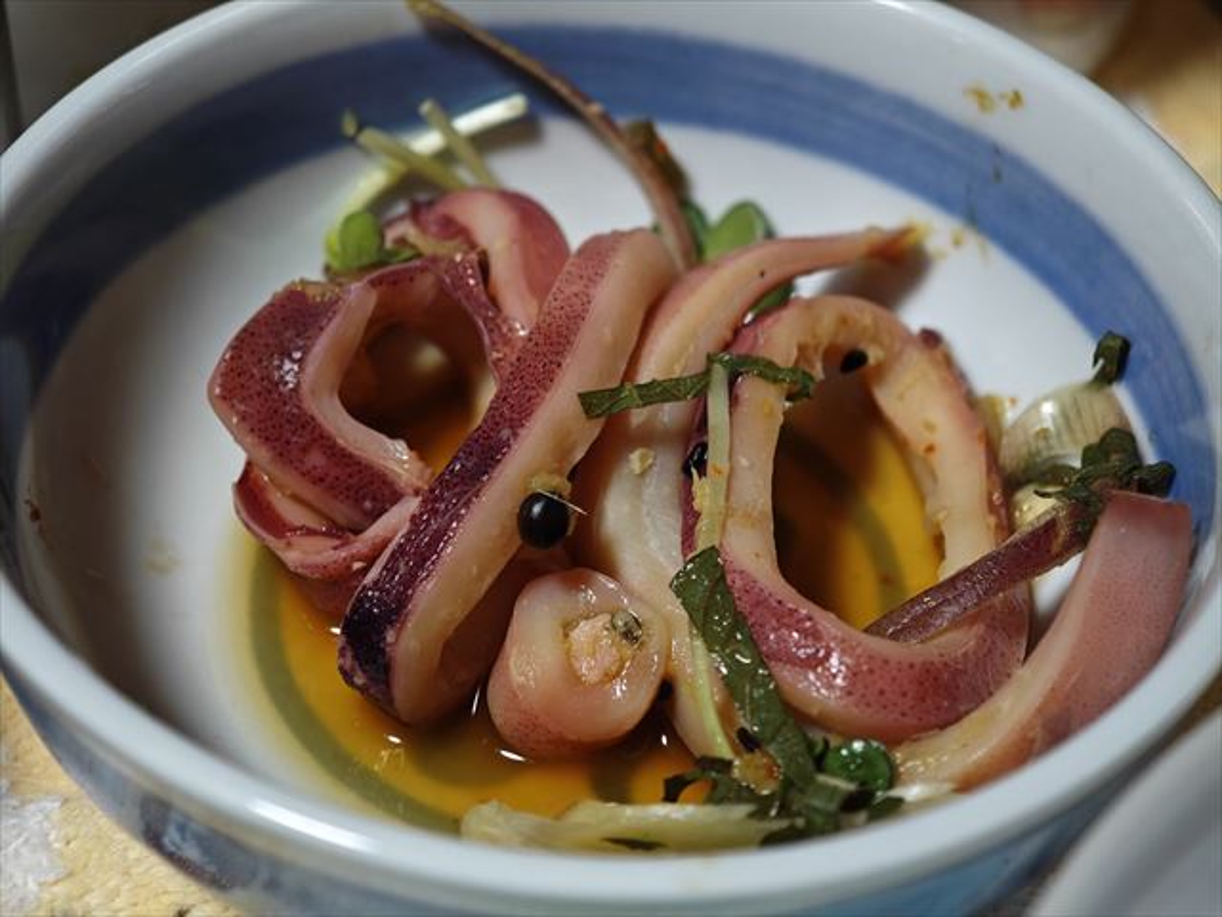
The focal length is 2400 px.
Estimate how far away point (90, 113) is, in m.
0.250
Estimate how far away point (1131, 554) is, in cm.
22.2
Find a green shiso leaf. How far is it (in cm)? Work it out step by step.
Location: (741, 663)
Edges: (688, 560), (804, 786)
Span in pixels = sqrt((804 - 688)^2 + (786 - 560)^2) = 254 px
Real span ≈ 2.3 cm
Distance from the camera = focal length * real span / span in pixels = 2400 * 2.3 / 254 = 21.7 cm
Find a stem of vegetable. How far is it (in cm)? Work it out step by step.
Location: (715, 459)
Edges: (711, 545), (720, 363)
Span in pixels = sqrt((720 - 711)^2 + (545 - 363)^2) = 182 px
Real span ≈ 1.8 cm
Distance from the camera = focal length * real span / span in pixels = 2400 * 1.8 / 182 = 23.7 cm
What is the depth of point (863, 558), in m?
0.260
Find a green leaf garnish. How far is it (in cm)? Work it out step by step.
Location: (772, 726)
Edges: (676, 574), (837, 830)
Span in pixels = sqrt((837 - 676)^2 + (830 - 574)^2) = 302 px
Real span ≈ 2.7 cm
Distance from the camera = focal length * real span / span in pixels = 2400 * 2.7 / 302 = 21.5 cm
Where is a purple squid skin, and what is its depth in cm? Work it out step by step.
Location: (485, 461)
Edges: (363, 690), (642, 232)
Span in pixels = sqrt((642 - 363)^2 + (690 - 232)^2) = 536 px
Real span ≈ 5.1 cm
Distance from the camera = focal length * real span / span in pixels = 2400 * 5.1 / 536 = 22.8 cm
